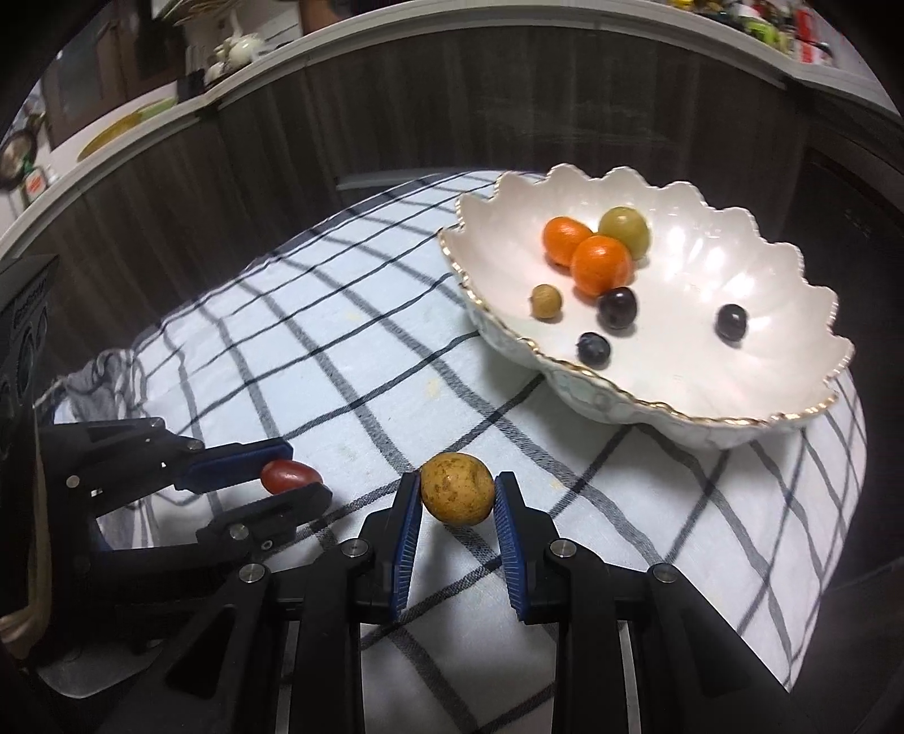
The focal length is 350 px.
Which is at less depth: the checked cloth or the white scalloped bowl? I'd say the white scalloped bowl.
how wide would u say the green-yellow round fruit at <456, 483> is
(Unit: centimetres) That'd be about 2.4 cm.
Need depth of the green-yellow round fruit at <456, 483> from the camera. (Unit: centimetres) I'd estimate 10.9 cm.
